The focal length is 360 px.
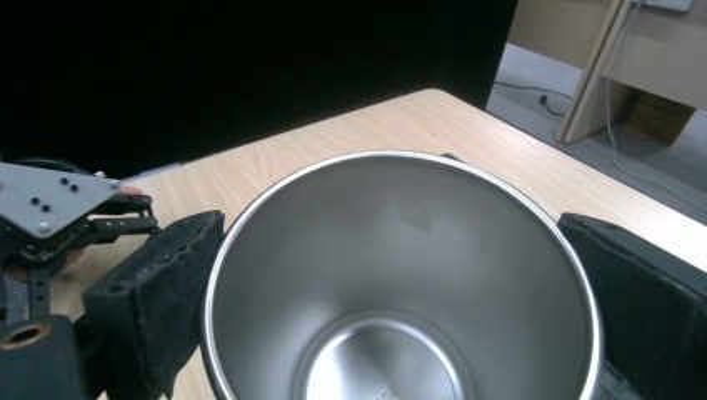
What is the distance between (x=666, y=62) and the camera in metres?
1.280

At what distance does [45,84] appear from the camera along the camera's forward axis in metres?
0.633

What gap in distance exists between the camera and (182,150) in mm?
839

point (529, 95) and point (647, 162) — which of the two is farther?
point (529, 95)

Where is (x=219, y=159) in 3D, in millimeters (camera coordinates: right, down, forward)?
(-177, -54, 481)

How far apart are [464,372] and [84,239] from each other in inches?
12.35

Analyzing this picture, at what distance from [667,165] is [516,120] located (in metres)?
0.663

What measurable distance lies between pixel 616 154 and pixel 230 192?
1817 millimetres

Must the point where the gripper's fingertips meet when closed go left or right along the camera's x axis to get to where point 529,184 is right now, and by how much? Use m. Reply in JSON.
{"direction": "right", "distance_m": 0.203}

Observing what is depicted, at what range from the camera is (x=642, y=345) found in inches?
2.56

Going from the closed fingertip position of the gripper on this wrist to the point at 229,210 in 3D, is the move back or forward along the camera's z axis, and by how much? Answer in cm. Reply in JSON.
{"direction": "forward", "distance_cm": 29.2}

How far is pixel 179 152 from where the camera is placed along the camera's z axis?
836 mm

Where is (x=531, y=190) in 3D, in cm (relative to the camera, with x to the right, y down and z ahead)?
(21.0, -1.1, 42.6)

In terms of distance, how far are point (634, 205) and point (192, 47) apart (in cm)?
78.3

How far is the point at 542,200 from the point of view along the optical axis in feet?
1.352

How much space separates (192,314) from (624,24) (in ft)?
5.770

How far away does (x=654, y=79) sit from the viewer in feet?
4.355

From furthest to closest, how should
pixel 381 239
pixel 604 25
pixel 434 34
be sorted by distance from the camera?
pixel 604 25
pixel 434 34
pixel 381 239

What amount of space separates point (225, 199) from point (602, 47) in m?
1.590

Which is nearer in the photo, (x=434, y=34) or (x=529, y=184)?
(x=529, y=184)

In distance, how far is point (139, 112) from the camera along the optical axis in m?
0.741

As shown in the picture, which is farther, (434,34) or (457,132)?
(434,34)

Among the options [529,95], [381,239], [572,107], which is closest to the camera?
[381,239]

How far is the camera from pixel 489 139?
510 mm

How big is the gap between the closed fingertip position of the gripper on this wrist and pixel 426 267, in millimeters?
21

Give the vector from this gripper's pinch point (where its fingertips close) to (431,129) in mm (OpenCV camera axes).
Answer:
(106, -110, 419)

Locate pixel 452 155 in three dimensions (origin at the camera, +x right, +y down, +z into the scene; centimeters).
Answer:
(13.1, -5.8, 47.7)
